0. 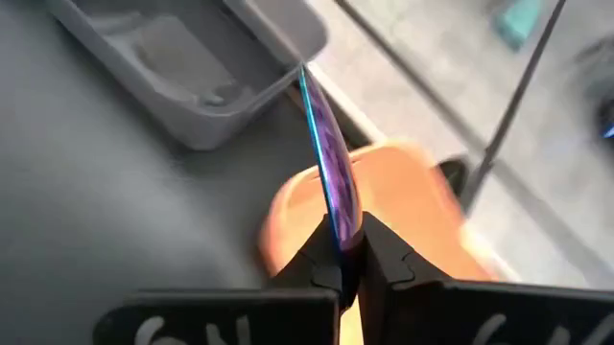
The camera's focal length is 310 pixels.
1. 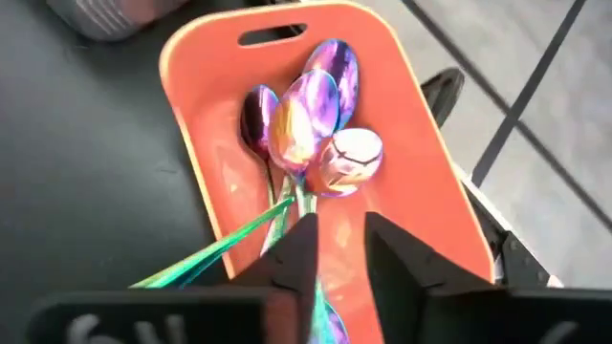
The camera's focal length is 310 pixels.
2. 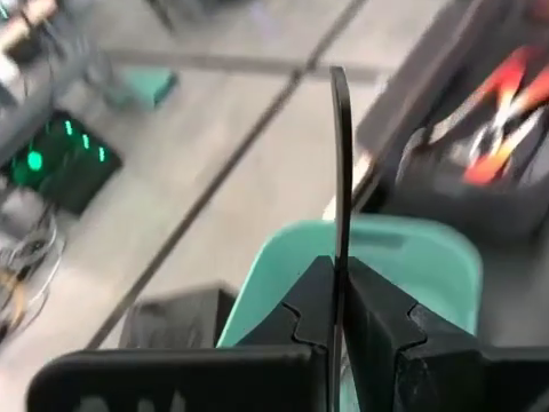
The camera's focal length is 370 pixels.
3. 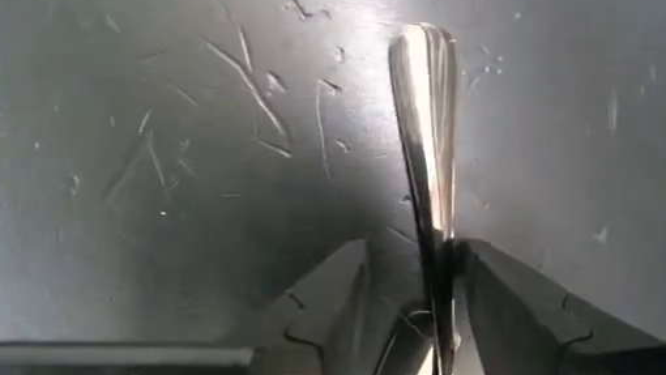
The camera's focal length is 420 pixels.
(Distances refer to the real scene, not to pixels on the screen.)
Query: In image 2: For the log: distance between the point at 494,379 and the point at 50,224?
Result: about 2.827m
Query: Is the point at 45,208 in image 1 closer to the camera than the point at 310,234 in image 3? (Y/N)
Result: N
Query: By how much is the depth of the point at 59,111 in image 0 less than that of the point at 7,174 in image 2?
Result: 1.948m
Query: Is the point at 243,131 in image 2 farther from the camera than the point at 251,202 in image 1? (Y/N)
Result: Y
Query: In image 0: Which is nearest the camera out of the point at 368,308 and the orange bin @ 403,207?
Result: the point at 368,308
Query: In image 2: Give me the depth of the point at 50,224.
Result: about 2.463m
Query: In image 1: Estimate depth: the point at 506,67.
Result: about 1.753m
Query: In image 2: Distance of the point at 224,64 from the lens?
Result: about 2.625m
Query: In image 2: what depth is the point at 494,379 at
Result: about 0.034m
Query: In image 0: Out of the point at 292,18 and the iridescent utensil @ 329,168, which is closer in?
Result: the iridescent utensil @ 329,168
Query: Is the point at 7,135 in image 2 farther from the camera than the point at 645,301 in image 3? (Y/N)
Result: Y
